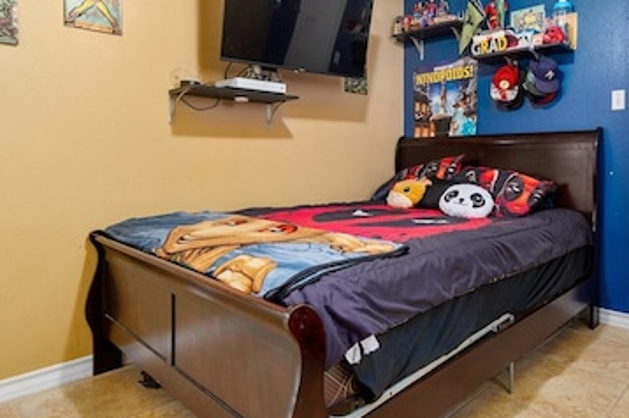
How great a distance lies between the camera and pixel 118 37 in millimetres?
2472

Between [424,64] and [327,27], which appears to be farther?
[424,64]

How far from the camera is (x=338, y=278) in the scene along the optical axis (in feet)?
4.16

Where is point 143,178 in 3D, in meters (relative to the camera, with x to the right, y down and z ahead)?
(-0.87, -0.18, 2.61)

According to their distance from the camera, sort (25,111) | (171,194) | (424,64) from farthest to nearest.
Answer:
(424,64)
(171,194)
(25,111)

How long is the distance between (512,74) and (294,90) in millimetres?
1539

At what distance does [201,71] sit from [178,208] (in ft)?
2.64

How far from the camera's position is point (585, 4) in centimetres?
247

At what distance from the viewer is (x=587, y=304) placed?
2.50 metres

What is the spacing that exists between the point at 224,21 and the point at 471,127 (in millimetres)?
1901

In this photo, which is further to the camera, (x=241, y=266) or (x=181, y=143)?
(x=181, y=143)

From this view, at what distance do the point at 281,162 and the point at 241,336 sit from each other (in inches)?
74.5

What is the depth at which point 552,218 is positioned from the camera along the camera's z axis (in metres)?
2.22

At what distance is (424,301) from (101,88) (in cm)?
196

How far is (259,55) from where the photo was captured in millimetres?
2642

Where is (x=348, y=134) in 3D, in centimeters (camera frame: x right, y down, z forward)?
(29, -59, 344)

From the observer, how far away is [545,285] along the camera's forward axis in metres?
2.04

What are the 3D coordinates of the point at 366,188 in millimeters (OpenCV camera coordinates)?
(448, -174, 3631)

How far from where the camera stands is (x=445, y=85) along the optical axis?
3.41 meters

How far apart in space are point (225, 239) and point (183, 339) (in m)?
0.36

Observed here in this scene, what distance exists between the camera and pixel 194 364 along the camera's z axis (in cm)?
165

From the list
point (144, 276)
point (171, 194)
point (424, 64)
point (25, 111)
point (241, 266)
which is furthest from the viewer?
point (424, 64)
